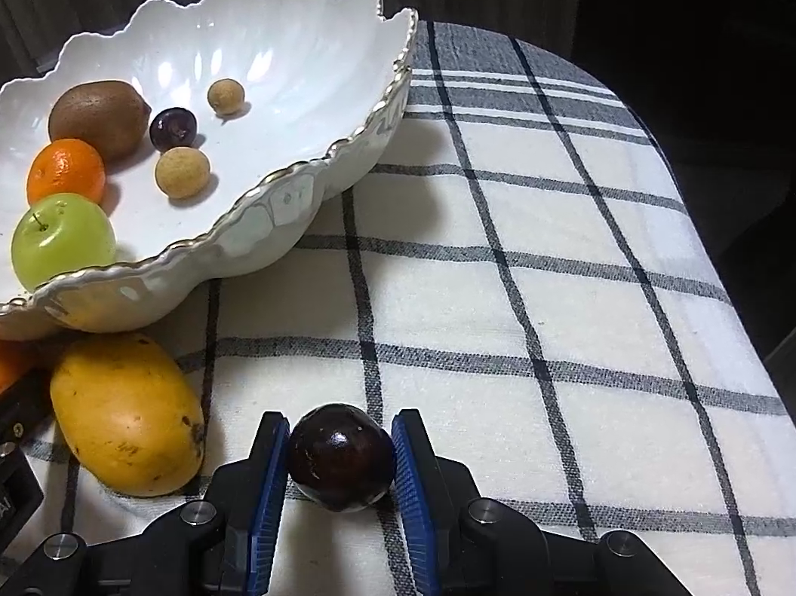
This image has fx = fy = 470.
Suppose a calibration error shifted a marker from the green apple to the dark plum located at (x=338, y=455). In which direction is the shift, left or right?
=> right
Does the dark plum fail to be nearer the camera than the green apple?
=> no
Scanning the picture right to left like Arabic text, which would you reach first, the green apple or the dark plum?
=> the dark plum
